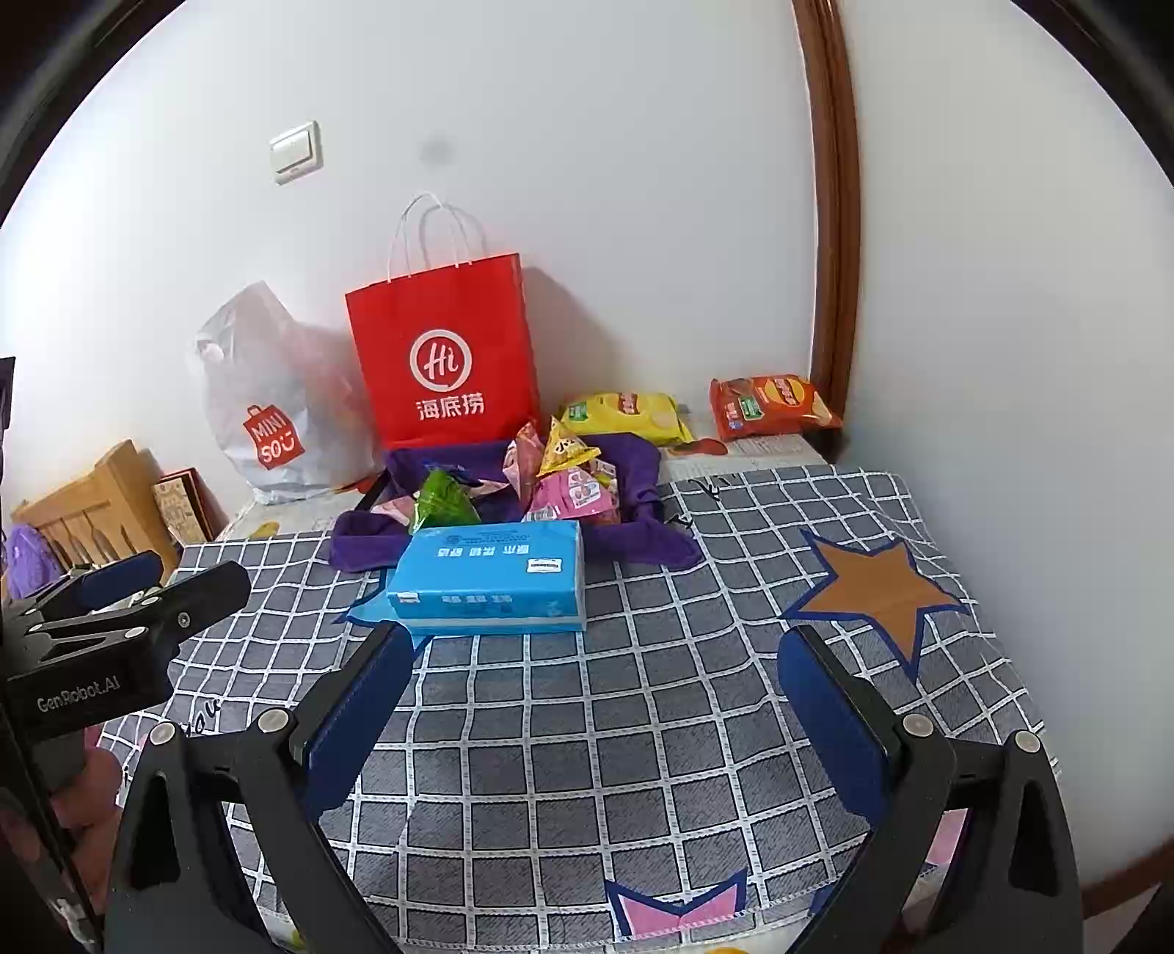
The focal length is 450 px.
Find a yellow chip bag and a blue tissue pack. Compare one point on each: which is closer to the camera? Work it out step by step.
Yellow chip bag: at (646, 415), depth ≈ 61.6 cm
Blue tissue pack: at (486, 577), depth ≈ 33.3 cm
Compare the depths: 33.3 < 61.6
Closer to the camera: blue tissue pack
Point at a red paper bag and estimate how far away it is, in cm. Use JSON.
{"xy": [442, 339], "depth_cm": 51.8}
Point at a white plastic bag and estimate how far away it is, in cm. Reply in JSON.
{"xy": [287, 409], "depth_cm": 49.4}
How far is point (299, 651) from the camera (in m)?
0.337
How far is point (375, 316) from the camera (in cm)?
49.0
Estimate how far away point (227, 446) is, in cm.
52.1
